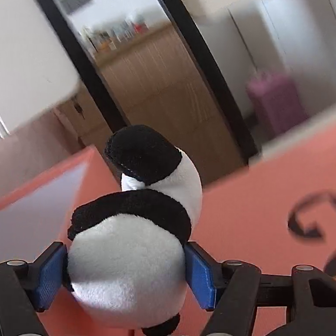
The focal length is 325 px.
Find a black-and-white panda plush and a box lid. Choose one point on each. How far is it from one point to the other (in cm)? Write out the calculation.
Black-and-white panda plush: pixel (132, 251), depth ~ 11.8 cm
Box lid: pixel (332, 191), depth ~ 20.5 cm
Offset across the image ~ 15.0 cm
Depth offset = 20.5 - 11.8 = 8.7 cm
Distance = sqrt(offset across the image**2 + depth offset**2) = sqrt(15.0**2 + 8.7**2) = 17.3 cm
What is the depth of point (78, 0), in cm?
110.6
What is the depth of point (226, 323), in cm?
6.3
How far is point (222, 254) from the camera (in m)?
0.223
